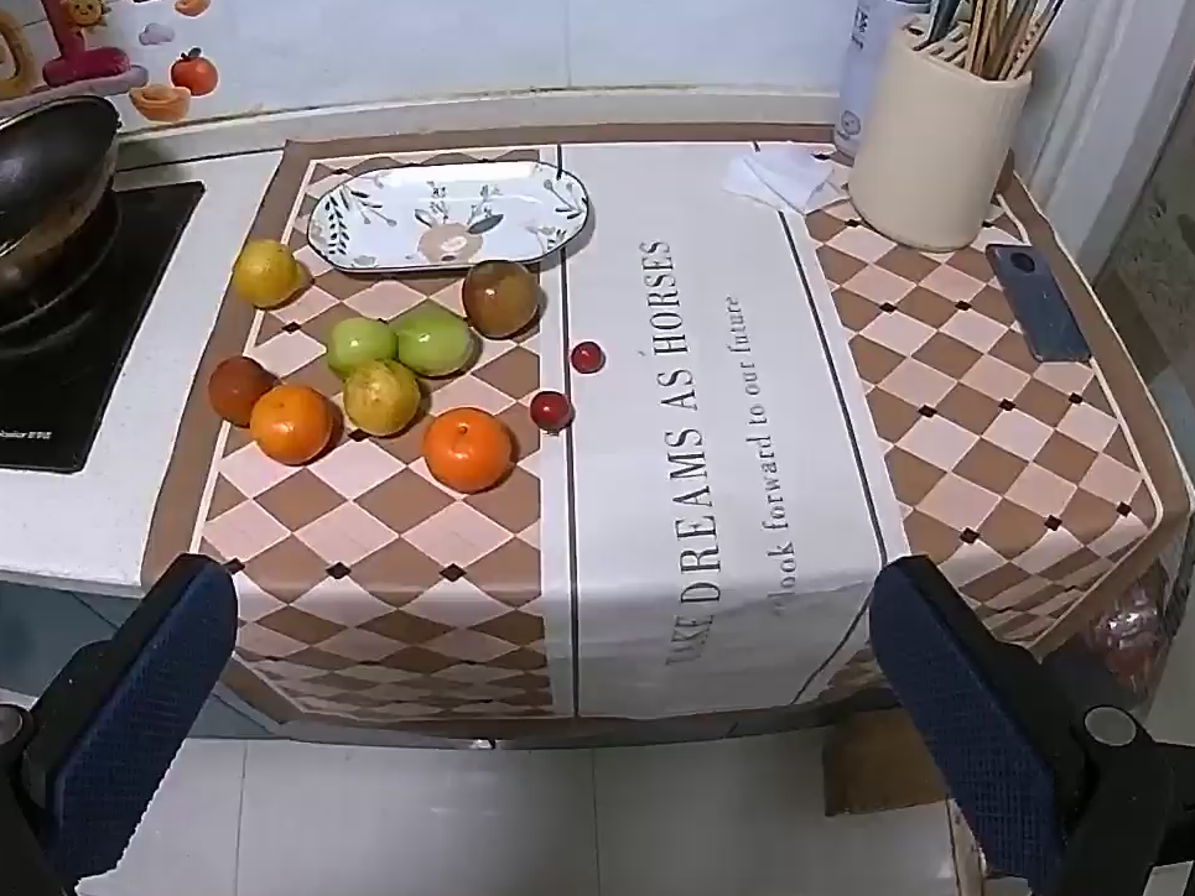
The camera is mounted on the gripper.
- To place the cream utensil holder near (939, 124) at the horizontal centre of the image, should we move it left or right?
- left
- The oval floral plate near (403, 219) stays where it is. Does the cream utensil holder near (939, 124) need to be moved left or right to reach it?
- left
